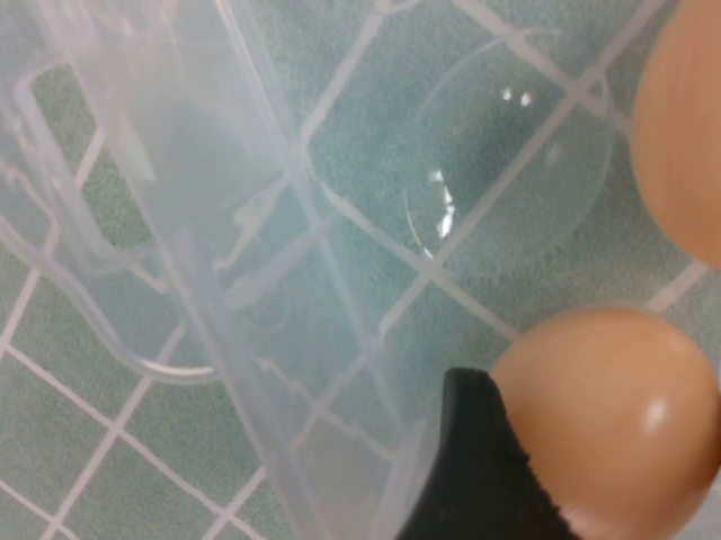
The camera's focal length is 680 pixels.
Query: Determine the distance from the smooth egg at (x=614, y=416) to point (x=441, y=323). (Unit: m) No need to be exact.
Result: 0.05 m
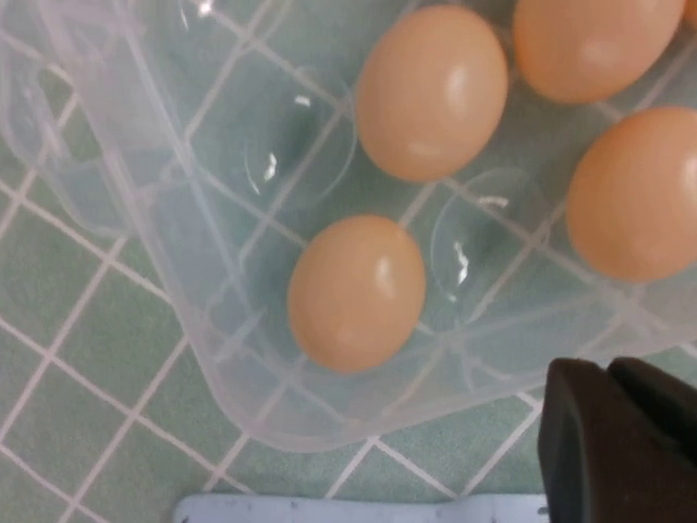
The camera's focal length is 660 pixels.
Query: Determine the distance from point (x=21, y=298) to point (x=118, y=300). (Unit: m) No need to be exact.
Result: 0.04 m
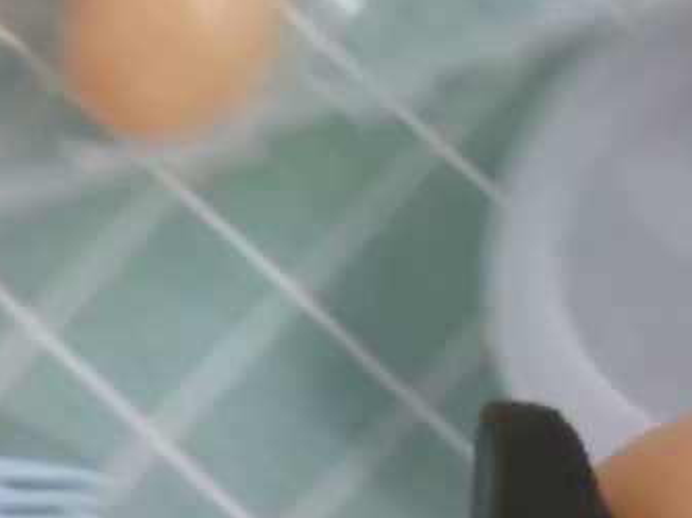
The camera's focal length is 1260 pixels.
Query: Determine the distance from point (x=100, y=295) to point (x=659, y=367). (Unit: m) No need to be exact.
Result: 0.13 m
